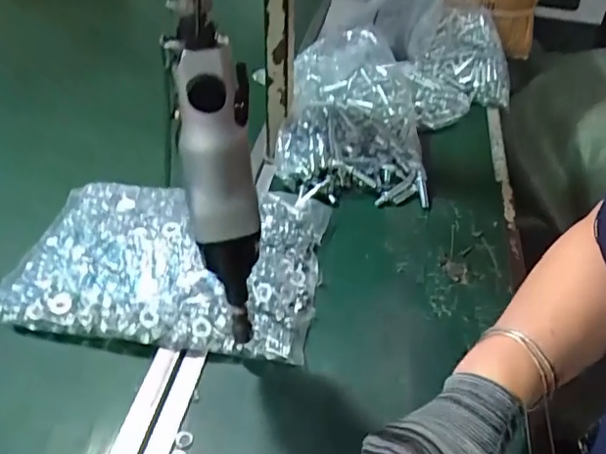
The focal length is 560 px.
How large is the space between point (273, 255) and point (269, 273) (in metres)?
0.026

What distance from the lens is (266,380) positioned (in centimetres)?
46.6

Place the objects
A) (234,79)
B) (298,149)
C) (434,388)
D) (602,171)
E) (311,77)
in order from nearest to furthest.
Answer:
(234,79) < (434,388) < (298,149) < (311,77) < (602,171)

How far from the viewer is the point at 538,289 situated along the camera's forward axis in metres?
0.410

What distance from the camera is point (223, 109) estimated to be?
335 mm

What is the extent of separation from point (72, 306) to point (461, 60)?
0.689m

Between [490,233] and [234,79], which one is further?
[490,233]

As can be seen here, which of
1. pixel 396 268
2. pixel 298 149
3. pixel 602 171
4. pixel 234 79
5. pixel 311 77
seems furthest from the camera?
pixel 602 171

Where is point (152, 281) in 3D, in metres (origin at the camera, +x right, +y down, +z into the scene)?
(-0.129, 0.047, 0.495)

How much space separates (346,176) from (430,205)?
0.105m

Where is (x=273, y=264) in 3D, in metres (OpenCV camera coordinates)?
(-0.027, 0.036, 0.537)

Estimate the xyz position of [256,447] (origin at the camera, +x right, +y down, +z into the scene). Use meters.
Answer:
(-0.034, 0.163, 0.420)

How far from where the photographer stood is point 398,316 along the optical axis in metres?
0.530

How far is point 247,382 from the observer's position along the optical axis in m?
0.466

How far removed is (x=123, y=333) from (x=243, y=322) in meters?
0.111

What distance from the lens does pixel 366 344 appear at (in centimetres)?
50.6

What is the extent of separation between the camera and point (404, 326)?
52.3 centimetres

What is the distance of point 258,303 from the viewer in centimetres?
49.3

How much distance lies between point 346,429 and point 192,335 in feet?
0.484

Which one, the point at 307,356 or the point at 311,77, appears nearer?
the point at 307,356

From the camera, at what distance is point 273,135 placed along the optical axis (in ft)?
2.163

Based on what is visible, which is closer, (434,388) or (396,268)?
(434,388)

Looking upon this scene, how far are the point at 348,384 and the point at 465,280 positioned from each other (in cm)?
17.5
